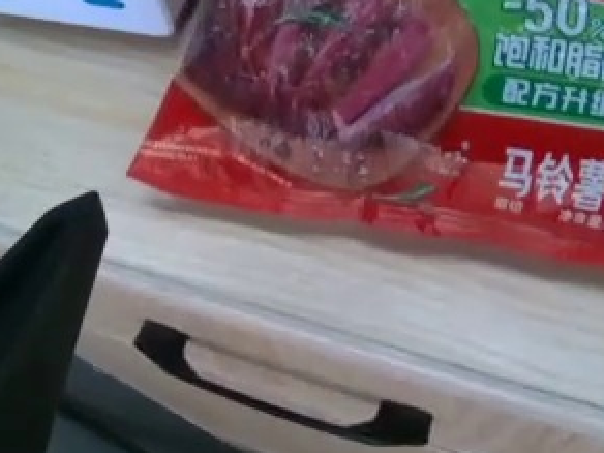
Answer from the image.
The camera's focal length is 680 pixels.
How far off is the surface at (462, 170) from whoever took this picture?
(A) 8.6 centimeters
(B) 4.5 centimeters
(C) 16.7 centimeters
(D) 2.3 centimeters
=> (C) 16.7 centimeters
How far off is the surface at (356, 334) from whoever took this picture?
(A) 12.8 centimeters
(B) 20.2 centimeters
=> (B) 20.2 centimeters
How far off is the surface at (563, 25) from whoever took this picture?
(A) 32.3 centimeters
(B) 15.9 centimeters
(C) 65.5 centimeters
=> (B) 15.9 centimeters
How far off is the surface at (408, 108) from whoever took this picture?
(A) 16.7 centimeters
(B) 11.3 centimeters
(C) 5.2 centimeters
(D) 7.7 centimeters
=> (A) 16.7 centimeters
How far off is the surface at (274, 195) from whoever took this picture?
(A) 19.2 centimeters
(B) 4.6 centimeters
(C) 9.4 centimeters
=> (A) 19.2 centimeters
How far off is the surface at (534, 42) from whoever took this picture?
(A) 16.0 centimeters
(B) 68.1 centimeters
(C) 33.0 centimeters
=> (A) 16.0 centimeters
